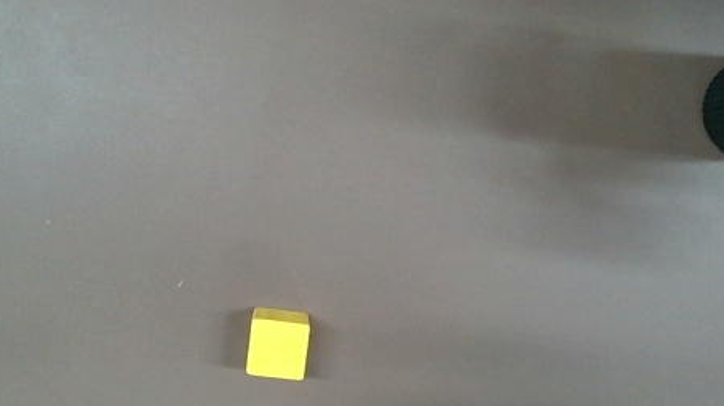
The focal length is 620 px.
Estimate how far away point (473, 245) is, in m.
0.57
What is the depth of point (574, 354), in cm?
59.0
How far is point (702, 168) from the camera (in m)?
0.58
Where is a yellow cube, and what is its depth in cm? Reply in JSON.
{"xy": [278, 341], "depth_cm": 52.6}
